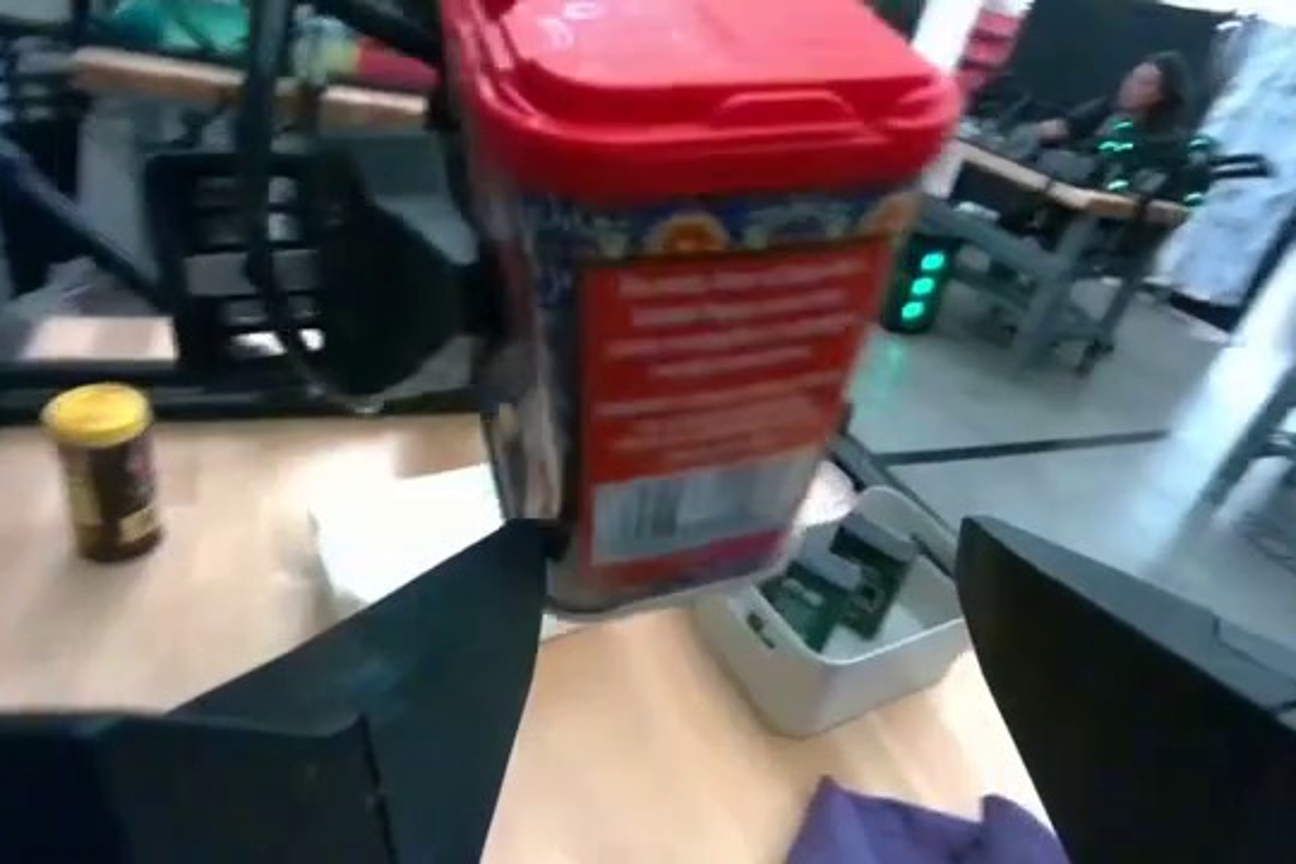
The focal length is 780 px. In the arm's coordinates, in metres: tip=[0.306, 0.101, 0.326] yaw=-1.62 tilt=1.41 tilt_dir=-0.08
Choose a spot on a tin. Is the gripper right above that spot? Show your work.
Tin: pixel (687, 291)
Going straight down, the gripper lands at: (744, 561)
Offset right in the picture ≈ -0.016 m
Offset up in the picture ≈ -0.003 m
Picture right, in the arm's axes = (cos(yaw), sin(yaw)) = (cos(-1.62), sin(-1.62)) = (-0.049, -0.999)
Picture up, in the arm's axes = (-sin(yaw), cos(yaw)) = (0.999, -0.049)
Move = offset right × picture right + offset up × picture up = -0.016 × (-0.049, -0.999) + (-0.003) × (0.999, -0.049) = (-0.002, 0.016) m
New position = tip + move = (0.306, 0.101) + (-0.002, 0.016) = (0.304, 0.117) m
Length of the move = √((-0.002)² + 0.016²) = 0.016 m
Lined up (within 0.02 m)? 0.016 < 0.02, so yes
